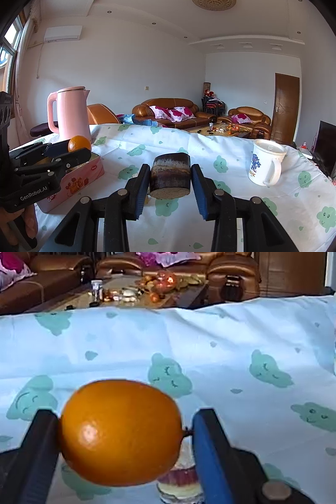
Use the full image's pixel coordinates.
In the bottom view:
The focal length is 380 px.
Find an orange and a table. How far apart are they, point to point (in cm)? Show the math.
Orange: pixel (120, 432), depth ≈ 10.4 cm
Table: pixel (260, 358), depth ≈ 43.2 cm
Difference across the image ≈ 16.4 cm
Depth difference = 43.2 - 10.4 = 32.8 cm
Straight-line distance = sqrt(difference across the image^2 + depth difference^2) = sqrt(16.4^2 + 32.8^2) = 36.7 cm
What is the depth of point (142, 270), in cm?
338.3
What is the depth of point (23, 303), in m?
2.58
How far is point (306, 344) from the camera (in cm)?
44.5
